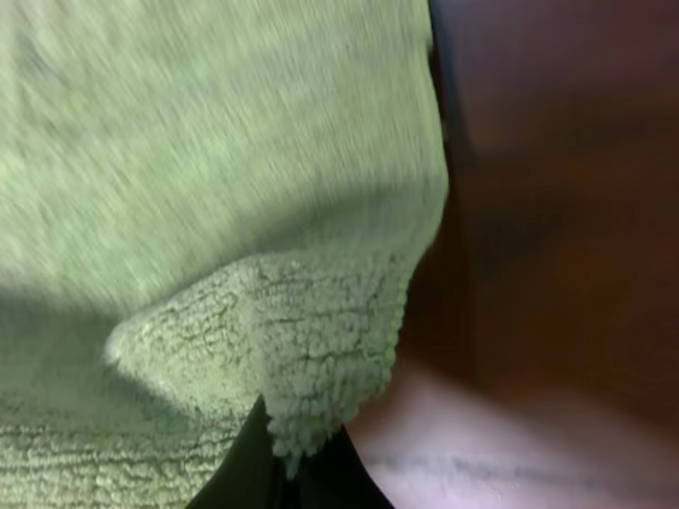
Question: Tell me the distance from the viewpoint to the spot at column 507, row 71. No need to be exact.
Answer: approximately 11 centimetres

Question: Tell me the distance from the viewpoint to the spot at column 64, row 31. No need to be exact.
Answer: approximately 15 centimetres

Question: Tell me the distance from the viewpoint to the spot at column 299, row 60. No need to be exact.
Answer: approximately 13 centimetres

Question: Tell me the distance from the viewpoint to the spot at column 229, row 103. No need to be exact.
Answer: approximately 14 centimetres

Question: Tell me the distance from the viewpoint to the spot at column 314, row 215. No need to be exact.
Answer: approximately 13 centimetres

